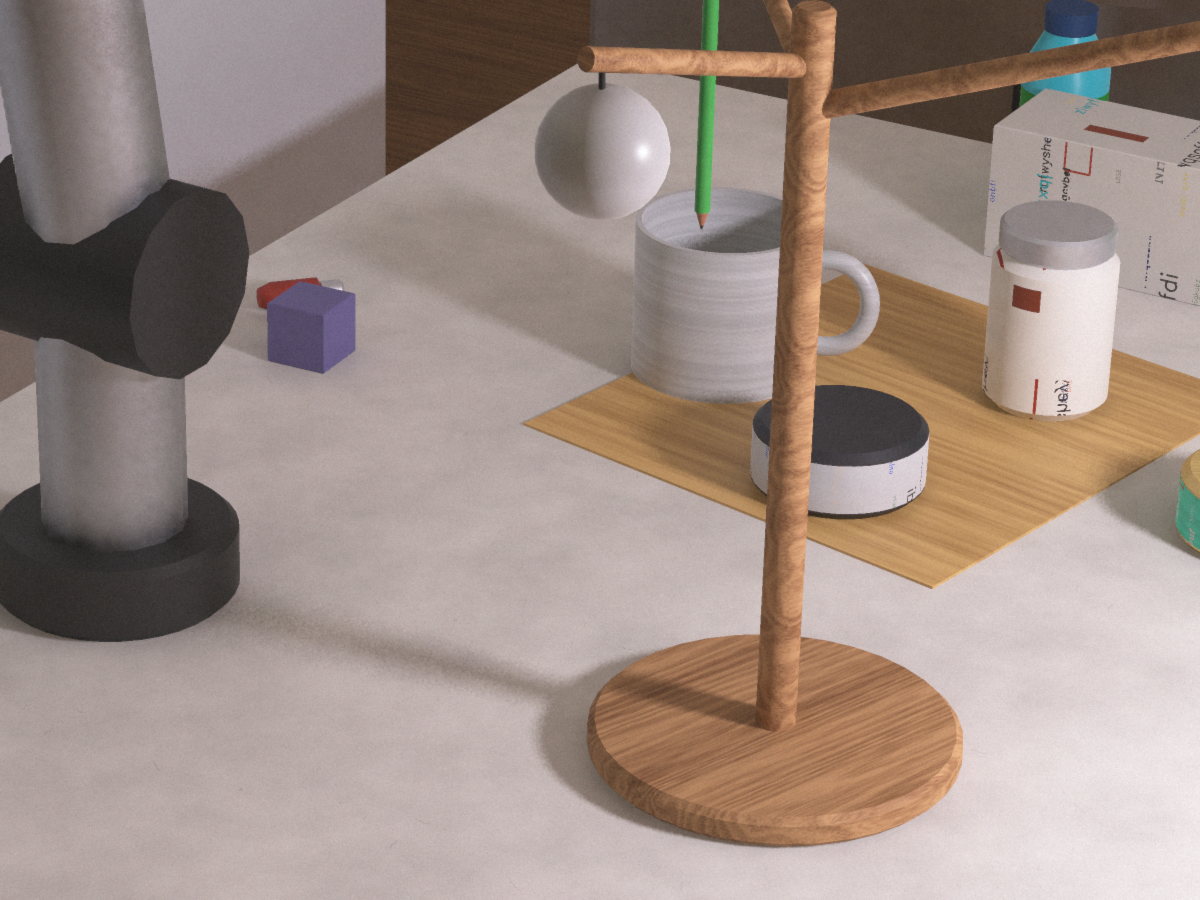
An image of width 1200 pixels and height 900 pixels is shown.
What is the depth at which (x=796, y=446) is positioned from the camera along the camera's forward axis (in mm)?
1494

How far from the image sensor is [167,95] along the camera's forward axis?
221.0cm

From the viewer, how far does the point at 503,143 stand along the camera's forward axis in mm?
2195

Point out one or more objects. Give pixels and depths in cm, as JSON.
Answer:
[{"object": "ball", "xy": [602, 151], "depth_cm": 134.9}, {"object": "block", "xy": [311, 327], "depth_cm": 188.6}]

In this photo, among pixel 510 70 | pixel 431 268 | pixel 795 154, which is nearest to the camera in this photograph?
pixel 795 154

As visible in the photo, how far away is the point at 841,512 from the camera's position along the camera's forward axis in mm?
1753

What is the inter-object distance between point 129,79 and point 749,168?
69.1cm

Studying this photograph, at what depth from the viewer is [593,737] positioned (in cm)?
154.7

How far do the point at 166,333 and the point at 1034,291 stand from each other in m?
0.471

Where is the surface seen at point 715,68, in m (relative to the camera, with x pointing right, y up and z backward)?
(0.043, 0.144, -1.391)

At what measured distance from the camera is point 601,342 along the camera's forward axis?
76.37 inches

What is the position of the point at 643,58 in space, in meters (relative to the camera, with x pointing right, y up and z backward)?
(0.016, 0.145, -1.365)

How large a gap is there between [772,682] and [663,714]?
0.052 metres

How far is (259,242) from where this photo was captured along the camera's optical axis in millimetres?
2342

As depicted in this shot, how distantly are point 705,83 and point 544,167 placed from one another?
0.266 m

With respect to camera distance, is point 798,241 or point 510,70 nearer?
point 798,241

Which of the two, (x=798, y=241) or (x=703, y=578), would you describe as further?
(x=703, y=578)

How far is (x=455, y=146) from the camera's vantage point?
7.180ft
